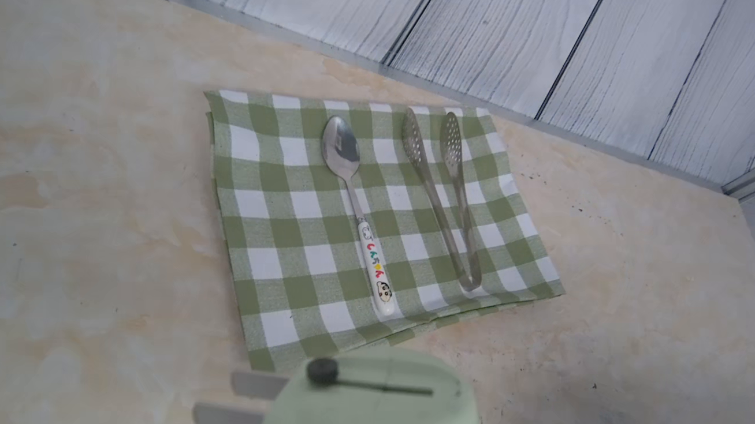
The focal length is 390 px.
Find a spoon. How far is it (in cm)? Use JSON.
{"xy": [340, 142], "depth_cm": 35.8}
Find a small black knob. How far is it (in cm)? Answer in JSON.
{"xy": [324, 366], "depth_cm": 7.7}
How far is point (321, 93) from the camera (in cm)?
39.9
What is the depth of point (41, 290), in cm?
24.8
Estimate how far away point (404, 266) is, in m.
0.348
